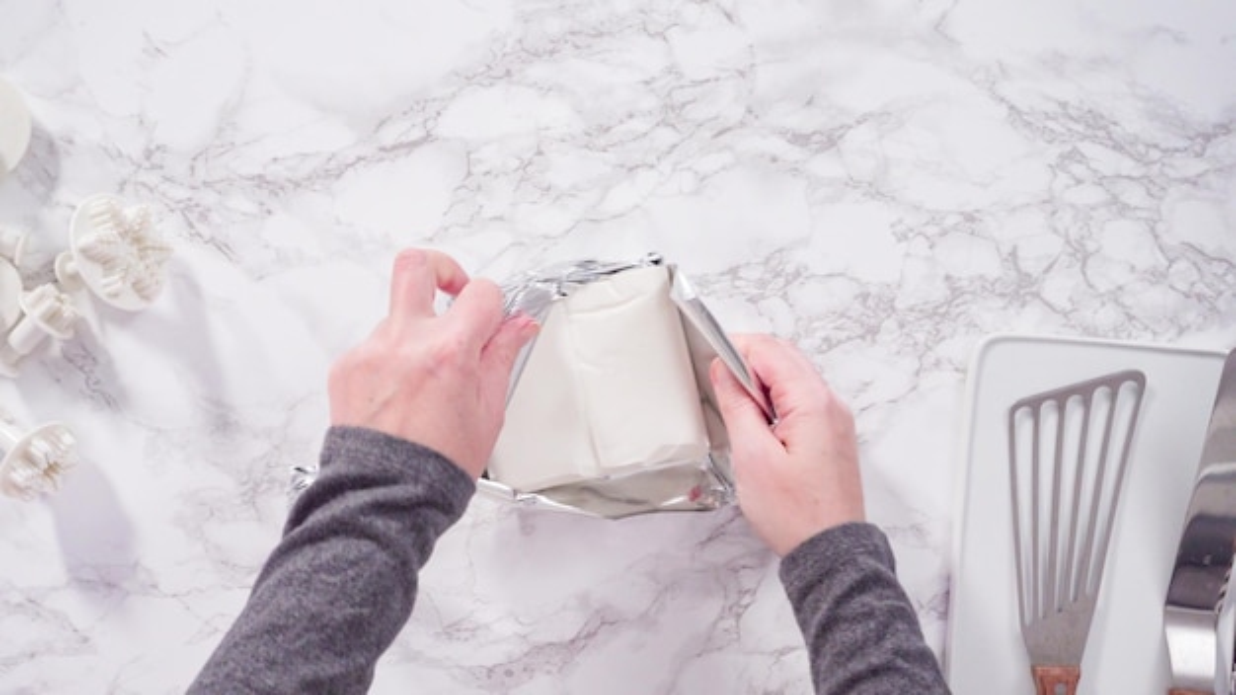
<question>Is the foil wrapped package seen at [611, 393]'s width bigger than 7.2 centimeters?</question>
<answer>Yes.</answer>
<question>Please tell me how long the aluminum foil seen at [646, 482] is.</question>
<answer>Estimated 27.8 centimeters.</answer>
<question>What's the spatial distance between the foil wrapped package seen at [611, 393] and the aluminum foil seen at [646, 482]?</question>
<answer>Just about 6.5 centimeters.</answer>
